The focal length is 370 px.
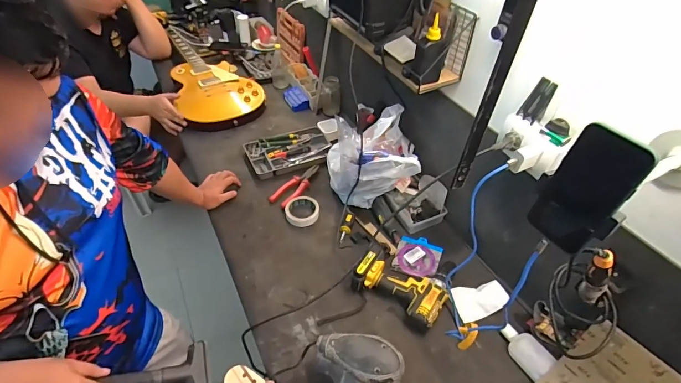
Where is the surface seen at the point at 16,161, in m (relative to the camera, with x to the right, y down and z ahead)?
(-0.443, -0.041, 0.508)

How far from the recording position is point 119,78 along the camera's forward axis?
1.642 m

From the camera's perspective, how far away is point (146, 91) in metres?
1.880

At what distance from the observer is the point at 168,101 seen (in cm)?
132.5

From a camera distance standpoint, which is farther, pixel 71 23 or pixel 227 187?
pixel 71 23

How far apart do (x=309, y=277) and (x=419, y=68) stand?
21.41 inches

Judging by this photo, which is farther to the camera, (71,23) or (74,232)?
(71,23)

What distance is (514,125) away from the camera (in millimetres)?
706

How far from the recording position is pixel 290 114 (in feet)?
4.771

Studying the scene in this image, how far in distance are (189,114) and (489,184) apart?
3.353 ft

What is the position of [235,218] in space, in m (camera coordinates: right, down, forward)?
(-0.294, 0.077, 1.041)

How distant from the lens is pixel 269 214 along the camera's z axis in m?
1.060

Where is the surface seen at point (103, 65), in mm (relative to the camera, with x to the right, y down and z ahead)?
(-999, -532, 1567)

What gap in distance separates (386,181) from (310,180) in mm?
269

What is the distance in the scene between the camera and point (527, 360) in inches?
29.97

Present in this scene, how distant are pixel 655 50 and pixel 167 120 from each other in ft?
4.363

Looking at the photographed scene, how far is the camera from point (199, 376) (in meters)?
0.677

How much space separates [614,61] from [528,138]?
170 millimetres

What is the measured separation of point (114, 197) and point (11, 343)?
0.843 feet

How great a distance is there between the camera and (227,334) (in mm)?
1559

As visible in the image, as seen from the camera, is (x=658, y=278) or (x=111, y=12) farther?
(x=111, y=12)

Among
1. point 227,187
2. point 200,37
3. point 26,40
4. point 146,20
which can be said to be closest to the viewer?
point 26,40

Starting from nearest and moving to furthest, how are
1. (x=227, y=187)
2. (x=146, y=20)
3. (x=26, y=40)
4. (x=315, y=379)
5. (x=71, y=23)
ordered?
(x=26, y=40)
(x=315, y=379)
(x=227, y=187)
(x=71, y=23)
(x=146, y=20)
